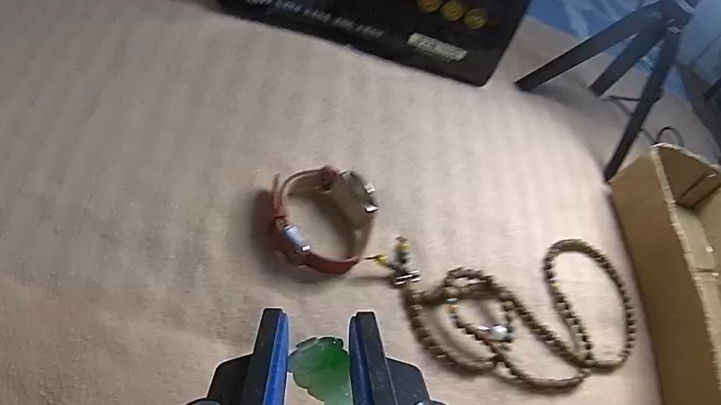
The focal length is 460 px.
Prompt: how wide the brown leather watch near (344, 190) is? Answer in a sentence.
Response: In reality, the brown leather watch near (344, 190) is 5.8 cm wide.

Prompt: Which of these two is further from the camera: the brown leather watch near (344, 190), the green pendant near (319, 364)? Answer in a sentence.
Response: Measured from the camera, the farther of the brown leather watch near (344, 190) and the green pendant near (319, 364) is the brown leather watch.

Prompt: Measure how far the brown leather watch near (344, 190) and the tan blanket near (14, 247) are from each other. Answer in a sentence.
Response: As the crow flies, the brown leather watch near (344, 190) to the tan blanket near (14, 247) is 18.5 cm.

